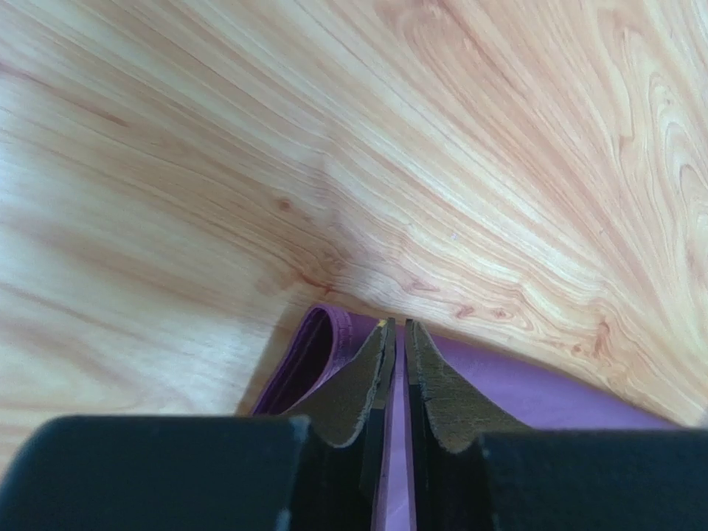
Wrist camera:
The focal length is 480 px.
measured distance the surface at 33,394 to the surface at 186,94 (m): 0.084
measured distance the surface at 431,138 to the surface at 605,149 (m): 0.089
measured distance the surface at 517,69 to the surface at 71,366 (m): 0.156
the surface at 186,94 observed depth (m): 0.114
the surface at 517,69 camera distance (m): 0.152
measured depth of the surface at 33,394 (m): 0.127
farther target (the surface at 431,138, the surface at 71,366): surface at 431,138
